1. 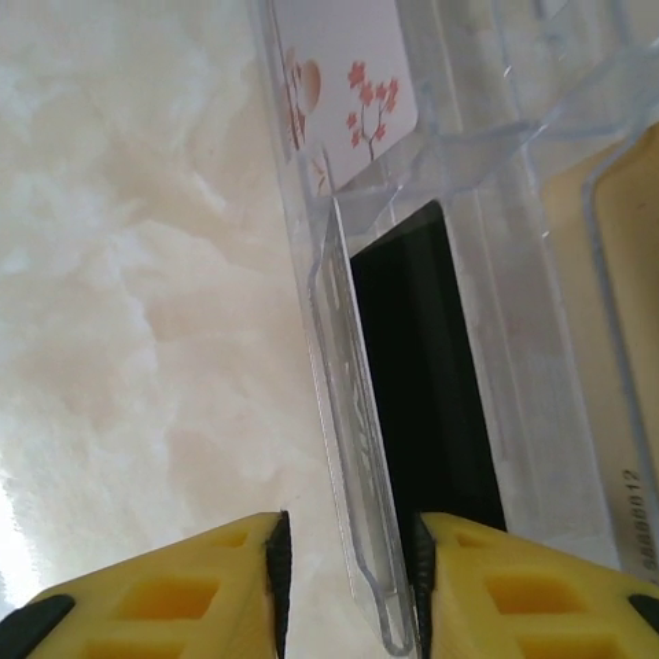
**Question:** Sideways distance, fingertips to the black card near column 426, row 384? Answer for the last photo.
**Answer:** 1.5 cm to the right

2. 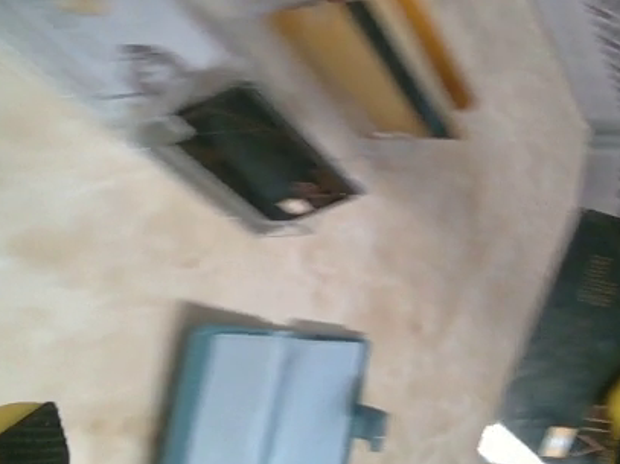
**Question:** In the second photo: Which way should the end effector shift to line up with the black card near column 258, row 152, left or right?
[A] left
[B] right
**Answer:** [A]

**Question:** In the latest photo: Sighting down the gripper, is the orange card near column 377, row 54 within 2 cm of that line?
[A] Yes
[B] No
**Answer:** [B]

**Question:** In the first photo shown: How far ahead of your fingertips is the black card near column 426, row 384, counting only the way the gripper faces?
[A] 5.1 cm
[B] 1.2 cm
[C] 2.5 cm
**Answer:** [C]

